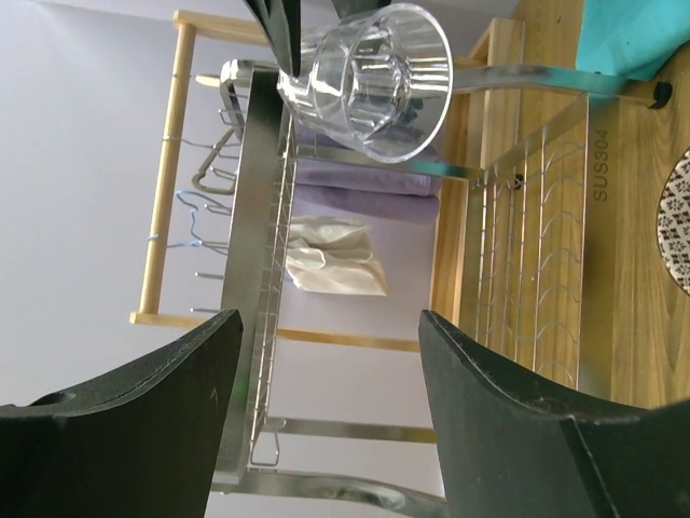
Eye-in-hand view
(1) How far forward until the jaws are level with the blue cloth seen at (629, 37)?
Solution: 31.2 centimetres
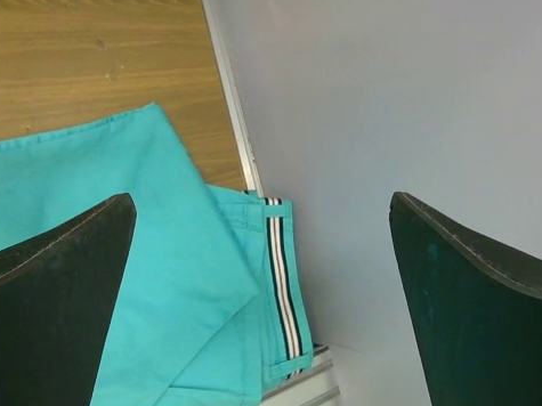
(2) How far forward until the jaws are level with the teal cloth seen at (195, 343)?
Solution: 4.3 centimetres
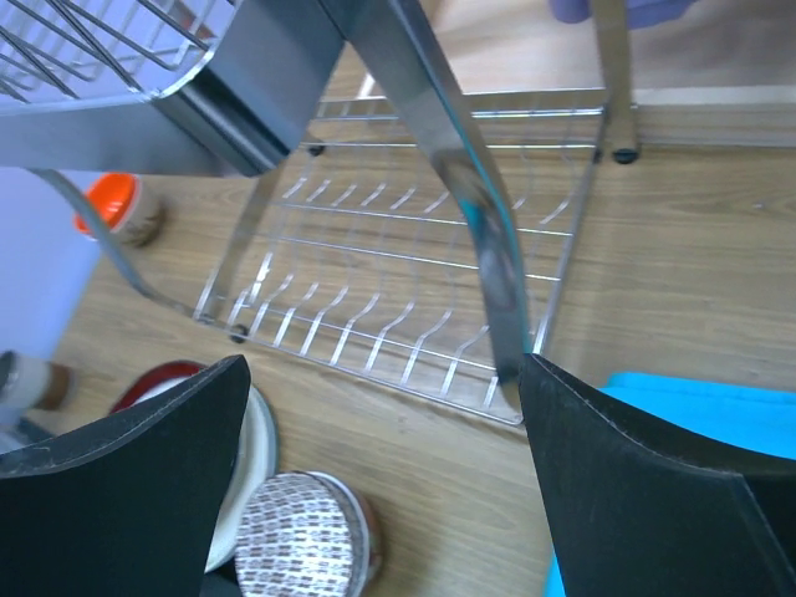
(3) How far forward until the jaws are level with the blue cloth seen at (748, 417)?
Solution: 5.9 centimetres
